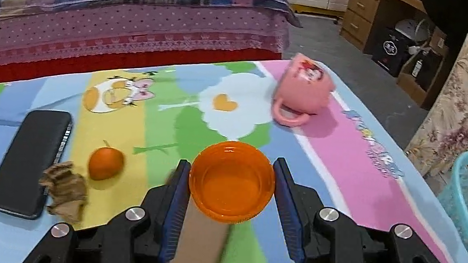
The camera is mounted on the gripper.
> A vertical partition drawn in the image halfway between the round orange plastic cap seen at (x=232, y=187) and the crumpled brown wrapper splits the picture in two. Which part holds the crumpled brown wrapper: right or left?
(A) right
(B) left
B
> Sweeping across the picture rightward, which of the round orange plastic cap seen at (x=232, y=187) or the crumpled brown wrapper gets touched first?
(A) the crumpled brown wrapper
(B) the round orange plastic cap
A
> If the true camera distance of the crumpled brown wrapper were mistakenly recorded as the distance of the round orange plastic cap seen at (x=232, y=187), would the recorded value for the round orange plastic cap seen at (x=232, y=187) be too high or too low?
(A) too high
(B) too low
A
